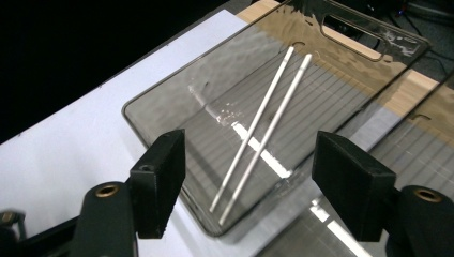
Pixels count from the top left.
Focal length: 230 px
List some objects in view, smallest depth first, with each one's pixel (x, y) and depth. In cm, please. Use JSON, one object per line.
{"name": "transparent gray plastic tray", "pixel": [420, 149], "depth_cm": 23.6}
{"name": "transparent gray plastic tray", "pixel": [215, 97], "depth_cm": 30.8}

